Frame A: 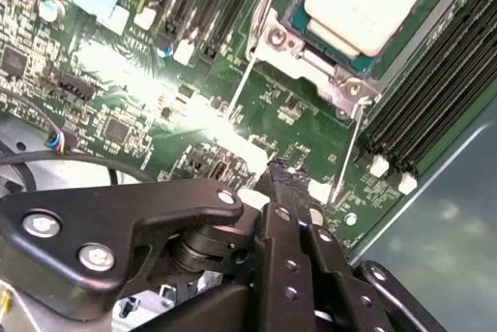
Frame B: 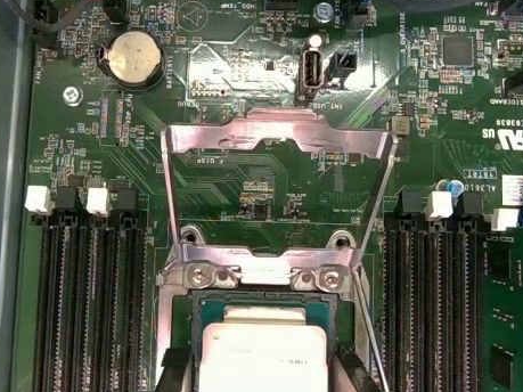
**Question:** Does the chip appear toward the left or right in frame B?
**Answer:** Right

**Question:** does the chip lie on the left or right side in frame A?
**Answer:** Left

